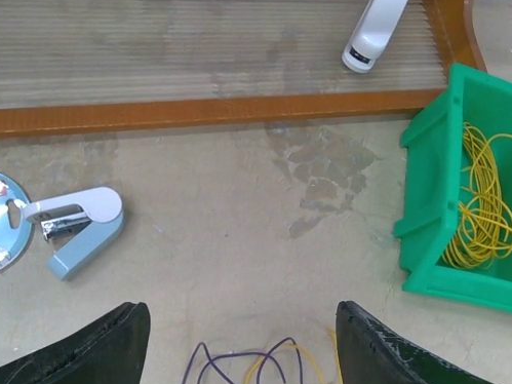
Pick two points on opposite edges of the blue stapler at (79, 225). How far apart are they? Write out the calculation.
True span ≈ 5.7 cm
Edge pixels: (54, 239), (122, 203)
Span in the image = sqrt((122 - 54)^2 + (239 - 203)^2) = 77 px
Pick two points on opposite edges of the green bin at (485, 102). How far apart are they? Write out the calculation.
True span ≈ 18.4 cm
Edge pixels: (482, 304), (500, 80)
Span in the image = sqrt((500 - 482)^2 + (304 - 80)^2) = 225 px
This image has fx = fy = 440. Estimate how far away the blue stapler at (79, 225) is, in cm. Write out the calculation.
Distance = focal length * true span / span in the image = 440 * 5.7 / 77 = 32.6 cm
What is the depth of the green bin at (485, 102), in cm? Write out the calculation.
Distance = focal length * true span / span in the image = 440 * 18.4 / 225 = 36.0 cm
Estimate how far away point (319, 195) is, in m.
0.382
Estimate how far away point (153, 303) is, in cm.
32.7
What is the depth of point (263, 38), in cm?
40.7
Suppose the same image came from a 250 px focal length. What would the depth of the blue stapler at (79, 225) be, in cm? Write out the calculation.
Distance = focal length * true span / span in the image = 250 * 5.7 / 77 = 18.5 cm
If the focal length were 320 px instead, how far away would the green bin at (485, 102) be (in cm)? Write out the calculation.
Distance = focal length * true span / span in the image = 320 * 18.4 / 225 = 26.2 cm
